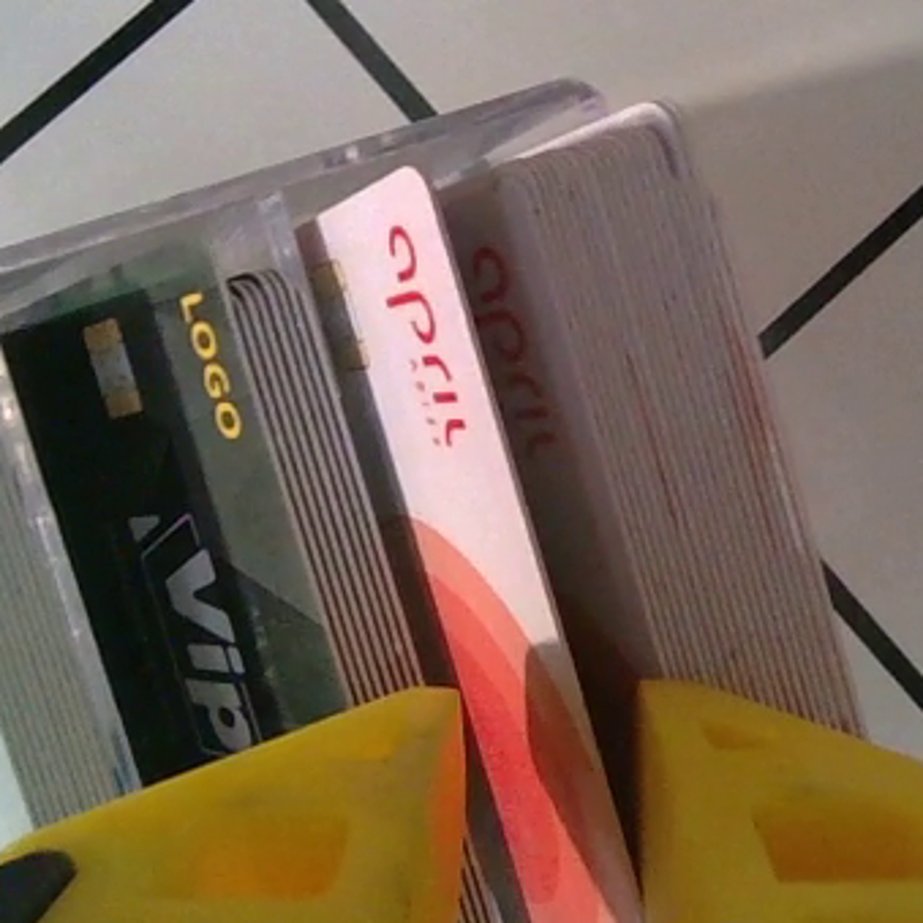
Would a robot that believes the dark card at x=159, y=551 is further right than the white-and-red plastic credit card at x=472, y=578 in this view be mistaken?
A. no
B. yes
B. yes
If an outpainting tool extended the scene outward past the white-and-red plastic credit card at x=472, y=578, away from the dark card at x=159, y=551, which border would grow, left or right?
A. right
B. left
A. right
